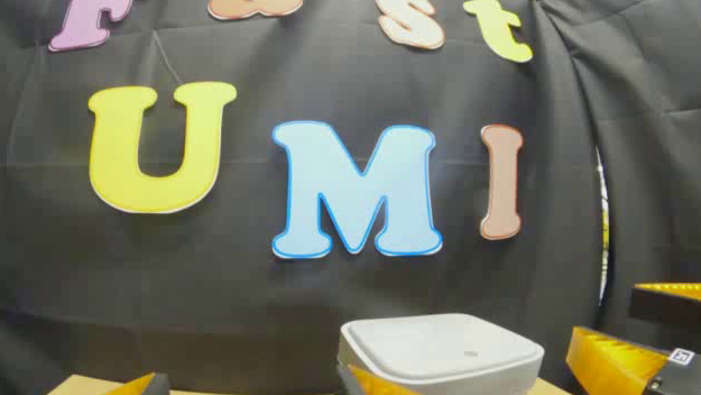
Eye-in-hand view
<question>please estimate depth for point column 116, row 312
1: 234.6 cm 2: 63.8 cm 3: 122.4 cm 4: 449.8 cm</question>
<answer>2</answer>
<question>What depth would a depth sensor at the camera report for point column 84, row 370?
1: 41.2 cm 2: 28.5 cm 3: 59.4 cm</question>
<answer>3</answer>
<question>I need to know if point column 45, row 126 is closer than 26 cm to the camera.
1: Yes 2: No</question>
<answer>2</answer>
<question>If I'm looking through this camera, how far away is point column 180, row 132?
1: 72.9 cm 2: 48.4 cm 3: 32.1 cm</question>
<answer>1</answer>
<question>Work out how far point column 53, row 245 is from the camera's viewpoint.
1: 216.0 cm 2: 60.6 cm 3: 407.8 cm 4: 114.4 cm</question>
<answer>2</answer>
<question>i need the depth for point column 18, row 39
1: 31.2 cm 2: 60.5 cm 3: 16.1 cm</question>
<answer>2</answer>
<question>How far is point column 119, row 266 from me, looking through this camera?
1: 65.3 cm 2: 105.9 cm 3: 171.7 cm</question>
<answer>1</answer>
